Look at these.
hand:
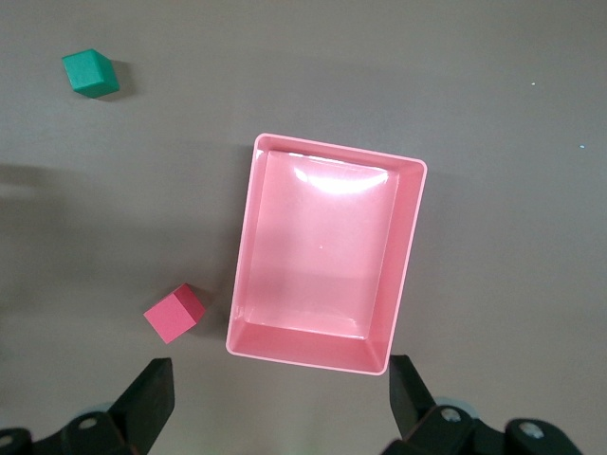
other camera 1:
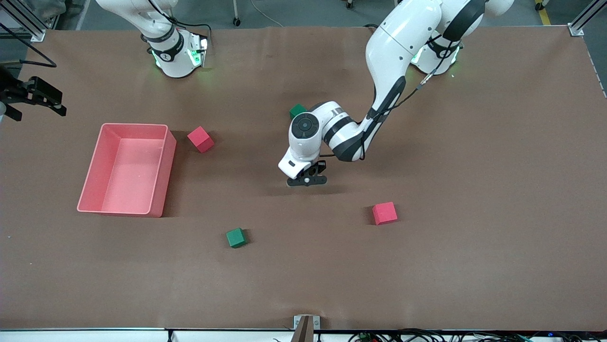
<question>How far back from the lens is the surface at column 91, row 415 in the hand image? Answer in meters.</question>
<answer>0.106 m</answer>
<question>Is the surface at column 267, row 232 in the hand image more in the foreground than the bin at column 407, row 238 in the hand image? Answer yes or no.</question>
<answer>no</answer>
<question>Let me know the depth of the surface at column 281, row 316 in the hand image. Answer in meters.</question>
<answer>0.633 m</answer>
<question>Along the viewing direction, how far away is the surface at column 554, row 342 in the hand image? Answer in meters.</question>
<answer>0.646 m</answer>
